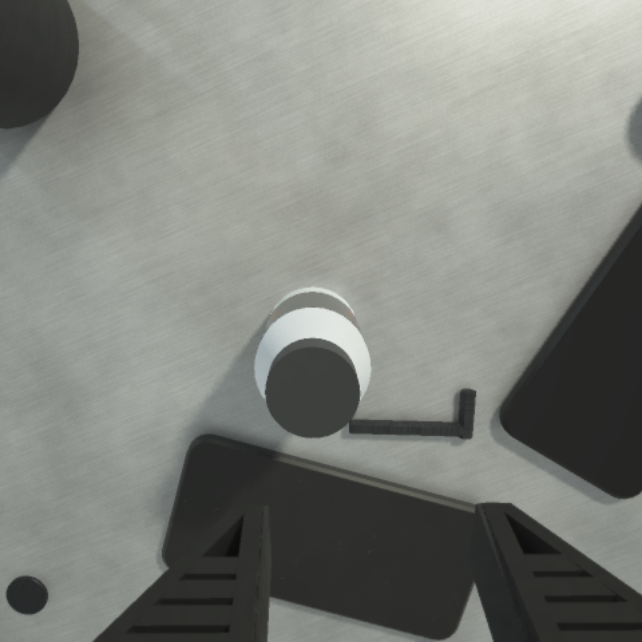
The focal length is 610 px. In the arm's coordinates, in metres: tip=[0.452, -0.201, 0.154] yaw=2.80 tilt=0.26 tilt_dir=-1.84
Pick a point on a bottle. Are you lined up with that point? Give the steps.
Bottle: at (312, 363)
Spot straight below the gripper: (341, 366)
Error right in the image ≈ -0.009 m
Error up in the image ≈ 0.001 m
Image right, in the arm's axes = (cos(yaw), sin(yaw)) = (cos(2.80), sin(2.80)) = (-0.942, 0.335)
Image up, in the arm's axes = (-sin(yaw), cos(yaw)) = (-0.335, -0.942)
Move = error right × image right + error up × image up = -0.009 × (-0.942, 0.335) + 0.001 × (-0.335, -0.942) = (0.008, -0.004) m
New position = tip + move = (0.452, -0.201) + (0.008, -0.004) = (0.460, -0.205) m
Length of the move = √(0.008² + (-0.004)²) = 0.009 m
Lined up (within 0.02 m)? 0.009 < 0.02, so yes
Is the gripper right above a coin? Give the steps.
Coin: at (27, 595)
Spot straight below the gripper: (341, 366)
Error right in the image ≈ -0.155 m
Error up in the image ≈ -0.144 m
Image right, in the arm's axes = (cos(yaw), sin(yaw)) = (cos(2.80), sin(2.80)) = (-0.942, 0.335)
Image up, in the arm's axes = (-sin(yaw), cos(yaw)) = (-0.335, -0.942)
Move = error right × image right + error up × image up = -0.155 × (-0.942, 0.335) + (-0.144) × (-0.335, -0.942) = (0.194, 0.084) m
New position = tip + move = (0.452, -0.201) + (0.194, 0.084) = (0.646, -0.117) m
Length of the move = √(0.194² + 0.084²) = 0.211 m
Lined up (within 0.02 m)? 0.211 ≥ 0.02, so no
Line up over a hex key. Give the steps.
Hex key: at (424, 427)
Spot straight below the gripper: (341, 366)
Error right in the image ≈ 0.043 m
Error up in the image ≈ -0.053 m
Image right, in the arm's axes = (cos(yaw), sin(yaw)) = (cos(2.80), sin(2.80)) = (-0.942, 0.335)
Image up, in the arm's axes = (-sin(yaw), cos(yaw)) = (-0.335, -0.942)
Move = error right × image right + error up × image up = 0.043 × (-0.942, 0.335) + (-0.053) × (-0.335, -0.942) = (-0.023, 0.064) m
New position = tip + move = (0.452, -0.201) + (-0.023, 0.064) = (0.429, -0.137) m
Length of the move = √((-0.023)² + 0.064²) = 0.068 m
Lined up already (within 0.02 m)? 0.068 ≥ 0.02, so no
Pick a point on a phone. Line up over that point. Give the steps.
Phone: at (335, 535)
Spot straight below the gripper: (341, 366)
Error right in the image ≈ 0.001 m
Error up in the image ≈ -0.107 m
Image right, in the arm's axes = (cos(yaw), sin(yaw)) = (cos(2.80), sin(2.80)) = (-0.942, 0.335)
Image up, in the arm's axes = (-sin(yaw), cos(yaw)) = (-0.335, -0.942)
Move = error right × image right + error up × image up = 0.001 × (-0.942, 0.335) + (-0.107) × (-0.335, -0.942) = (0.035, 0.101) m
New position = tip + move = (0.452, -0.201) + (0.035, 0.101) = (0.487, -0.100) m
Length of the move = √(0.035² + 0.101²) = 0.107 m
Lined up already (within 0.02 m)? 0.107 ≥ 0.02, so no
